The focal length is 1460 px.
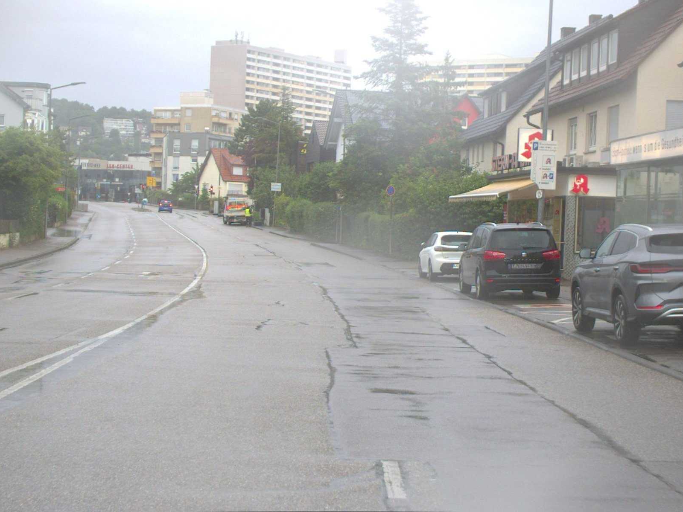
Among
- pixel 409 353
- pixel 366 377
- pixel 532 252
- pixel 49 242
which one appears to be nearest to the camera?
pixel 366 377

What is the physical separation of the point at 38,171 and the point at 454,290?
35.2 meters

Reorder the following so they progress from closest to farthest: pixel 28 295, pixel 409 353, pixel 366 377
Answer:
pixel 366 377
pixel 409 353
pixel 28 295

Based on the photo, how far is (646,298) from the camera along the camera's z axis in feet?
64.6

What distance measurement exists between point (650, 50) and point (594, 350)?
28.6m

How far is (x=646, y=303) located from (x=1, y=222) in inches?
1628

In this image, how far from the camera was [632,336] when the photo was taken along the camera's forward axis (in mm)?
20281

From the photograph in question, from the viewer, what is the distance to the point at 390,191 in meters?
75.2

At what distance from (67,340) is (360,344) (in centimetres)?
396

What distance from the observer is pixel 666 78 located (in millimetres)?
44537

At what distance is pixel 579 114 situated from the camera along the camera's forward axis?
5361cm

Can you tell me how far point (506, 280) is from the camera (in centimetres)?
3227

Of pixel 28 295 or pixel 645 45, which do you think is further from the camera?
pixel 645 45

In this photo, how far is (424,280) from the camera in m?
40.6

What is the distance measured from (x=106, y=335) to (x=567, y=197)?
92.3 ft

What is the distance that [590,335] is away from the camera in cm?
2182

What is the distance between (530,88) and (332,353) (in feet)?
168

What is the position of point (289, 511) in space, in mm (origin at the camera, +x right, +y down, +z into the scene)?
(-296, 1437, 8274)

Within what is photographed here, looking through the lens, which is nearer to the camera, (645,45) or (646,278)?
(646,278)

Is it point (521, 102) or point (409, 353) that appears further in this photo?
point (521, 102)

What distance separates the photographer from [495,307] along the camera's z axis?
29170 mm

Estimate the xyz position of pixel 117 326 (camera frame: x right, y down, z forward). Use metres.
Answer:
(-3.36, 1.05, 21.83)

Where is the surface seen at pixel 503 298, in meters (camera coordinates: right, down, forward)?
(3.56, 0.94, 32.30)
